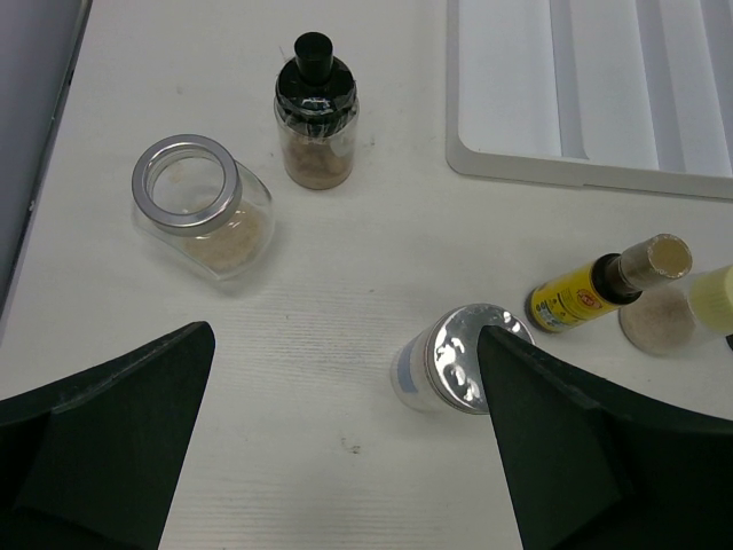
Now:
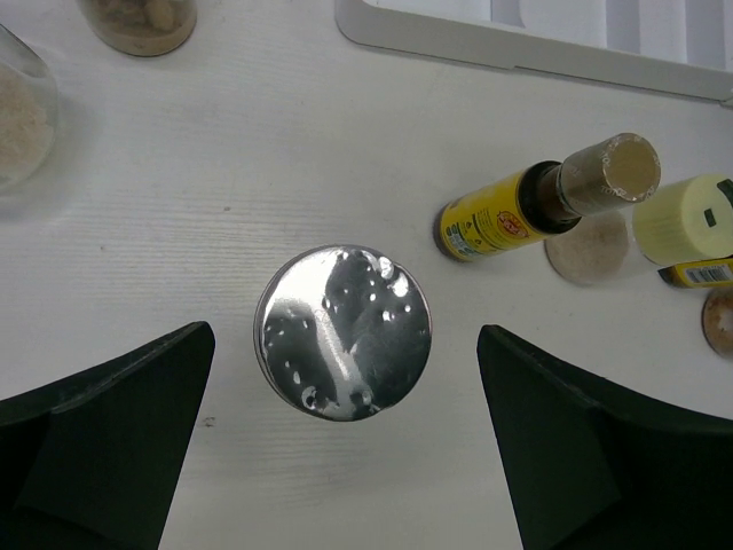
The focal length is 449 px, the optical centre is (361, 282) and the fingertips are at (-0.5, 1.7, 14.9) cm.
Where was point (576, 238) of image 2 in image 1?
[647, 315]
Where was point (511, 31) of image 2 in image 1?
[578, 162]
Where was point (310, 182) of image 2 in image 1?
[430, 272]
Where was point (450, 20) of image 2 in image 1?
[531, 157]
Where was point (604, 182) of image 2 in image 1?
[650, 266]
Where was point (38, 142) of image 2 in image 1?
[256, 247]
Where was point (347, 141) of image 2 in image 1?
[456, 243]
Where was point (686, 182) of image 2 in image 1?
[726, 268]
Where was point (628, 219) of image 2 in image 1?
[686, 297]
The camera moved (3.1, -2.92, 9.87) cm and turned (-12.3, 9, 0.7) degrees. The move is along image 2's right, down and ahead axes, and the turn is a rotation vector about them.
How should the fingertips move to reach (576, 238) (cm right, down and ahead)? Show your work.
Match in image 1: (647, 315)
Lens distortion: small
With the camera's turn undone = (647, 315) rotated by (12.3, -9, -0.7) degrees = (558, 216)
Disparity in y = 216 - 238 = -22 px
Pixels from centre = 216 - 282 = -66 px
Depth = (focal length × move down - pixels from centre × move ahead) / disparity = (449 × (-2.92) - (-66) × 9.87) / (-22) = (-1311.08 - (-651.42)) / (-22) = -659.66 / (-22) = 30.0 cm
Right of the camera = (x - centre x) × depth / focal length = (576 - 361) × 30.0 / 449 = 14.4 cm
Down from the camera = (y - centre y) × depth / focal length = (238 - 282) × 30.0 / 449 = -2.9 cm
From the fingertips = (right, down, depth) - fingertips = (14.4, -2.9, 30.0) - (-0.5, 1.7, 14.9) = (14.9, -4.6, 15.1) cm
Between the fingers? no
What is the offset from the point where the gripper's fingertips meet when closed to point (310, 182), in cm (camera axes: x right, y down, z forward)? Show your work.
Match in image 1: (430, 272)
Lens distortion: small
With the camera's turn undone = (430, 272) rotated by (12.3, -9, -0.7) degrees = (359, 174)
Disparity in x = 359 - 310 = 49 px
Pixels from centre = 359 - 361 = -2 px
Depth = (focal length × move right - pixels from centre × move ahead) / disparity = (449 × 3.1 - (-2) × 9.87) / 49 = (1391.9 - (-19.74)) / 49 = 1411.64 / 49 = 28.8 cm
Right of the camera = (x - centre x) × depth / focal length = (310 - 361) × 28.8 / 449 = -3.3 cm
Down from the camera = (y - centre y) × depth / focal length = (182 - 282) × 28.8 / 449 = -6.4 cm
From the fingertips = (right, down, depth) - fingertips = (-3.3, -6.4, 28.8) - (-0.5, 1.7, 14.9) = (-2.8, -8.1, 13.9) cm
Between the fingers? no
